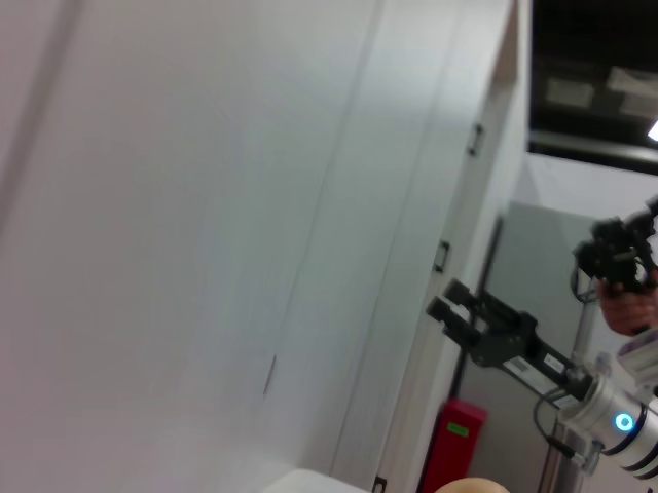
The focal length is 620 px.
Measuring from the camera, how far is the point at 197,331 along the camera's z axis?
35.6 cm

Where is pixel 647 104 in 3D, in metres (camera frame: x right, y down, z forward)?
(1.051, -0.470, 2.046)

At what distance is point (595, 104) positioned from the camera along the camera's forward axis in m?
2.099

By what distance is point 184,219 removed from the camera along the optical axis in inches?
12.21

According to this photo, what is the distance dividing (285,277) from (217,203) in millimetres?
128

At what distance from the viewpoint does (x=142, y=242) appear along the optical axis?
0.283m

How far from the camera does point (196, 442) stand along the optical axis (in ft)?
1.310

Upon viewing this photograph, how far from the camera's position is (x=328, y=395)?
2.105 ft

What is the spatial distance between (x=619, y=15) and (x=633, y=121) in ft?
1.152

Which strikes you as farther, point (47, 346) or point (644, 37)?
point (644, 37)

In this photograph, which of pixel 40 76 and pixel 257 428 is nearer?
pixel 40 76

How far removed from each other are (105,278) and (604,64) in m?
2.187

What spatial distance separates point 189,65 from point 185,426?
0.214 m

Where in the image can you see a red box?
(460,443)

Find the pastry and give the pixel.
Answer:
(470, 485)

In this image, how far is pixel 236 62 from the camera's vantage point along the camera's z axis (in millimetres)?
314

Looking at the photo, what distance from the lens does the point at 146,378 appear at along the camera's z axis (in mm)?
320

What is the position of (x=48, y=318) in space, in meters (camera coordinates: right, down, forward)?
(-0.105, 0.027, 0.243)

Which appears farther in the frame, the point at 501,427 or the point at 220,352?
the point at 501,427
